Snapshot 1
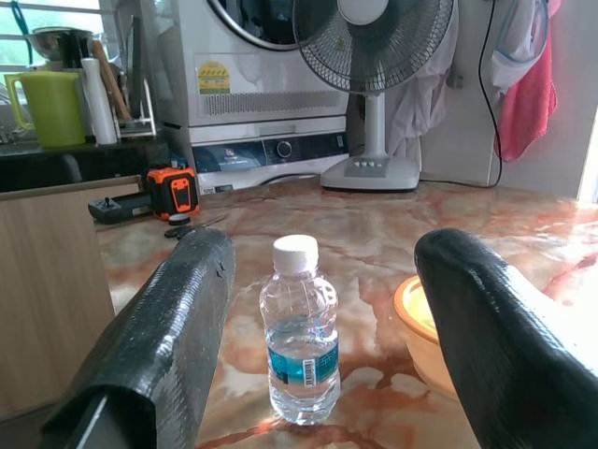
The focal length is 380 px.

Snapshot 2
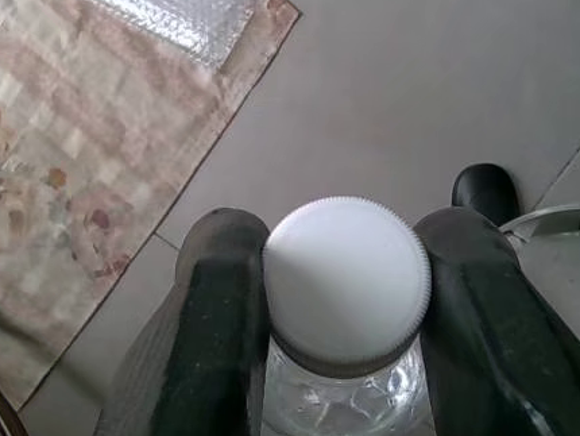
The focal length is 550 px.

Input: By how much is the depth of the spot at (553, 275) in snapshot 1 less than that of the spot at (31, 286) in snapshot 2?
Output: 24.8 cm
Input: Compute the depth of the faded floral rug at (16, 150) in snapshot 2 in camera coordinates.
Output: Approx. 68.1 cm
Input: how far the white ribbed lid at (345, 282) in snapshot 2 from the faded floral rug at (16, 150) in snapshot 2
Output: Approx. 70.1 cm
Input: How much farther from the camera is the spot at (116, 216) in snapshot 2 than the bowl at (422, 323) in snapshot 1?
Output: 39.7 cm
